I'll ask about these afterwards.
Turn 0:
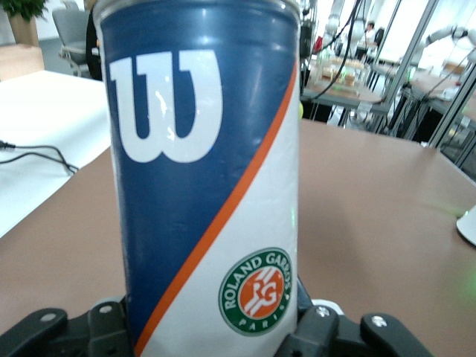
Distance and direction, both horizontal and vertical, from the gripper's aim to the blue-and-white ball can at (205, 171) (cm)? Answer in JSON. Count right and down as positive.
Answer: {"right_cm": 0.0, "down_cm": -7.2}
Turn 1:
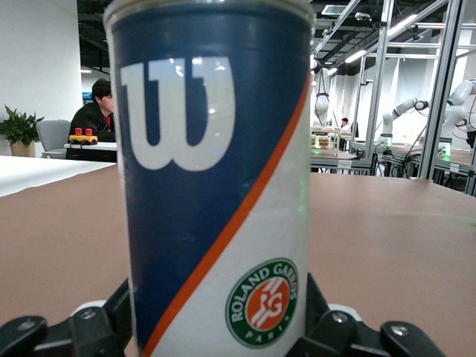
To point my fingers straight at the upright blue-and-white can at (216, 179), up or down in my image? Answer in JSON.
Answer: {"result": "up"}
